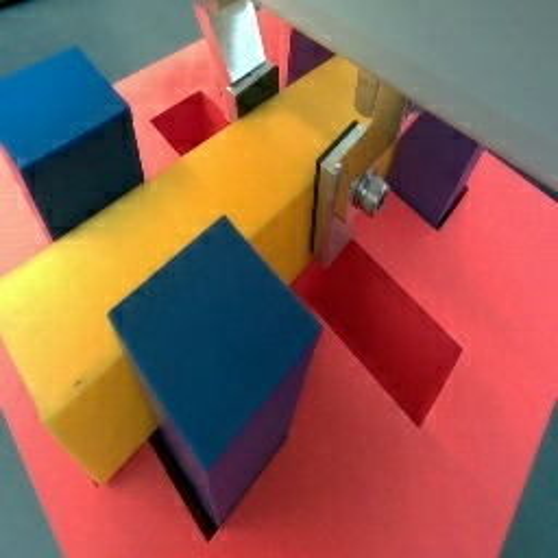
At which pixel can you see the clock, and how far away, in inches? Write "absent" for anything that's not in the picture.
absent

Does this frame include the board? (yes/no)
Yes.

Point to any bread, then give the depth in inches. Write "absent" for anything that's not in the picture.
absent

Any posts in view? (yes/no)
Yes.

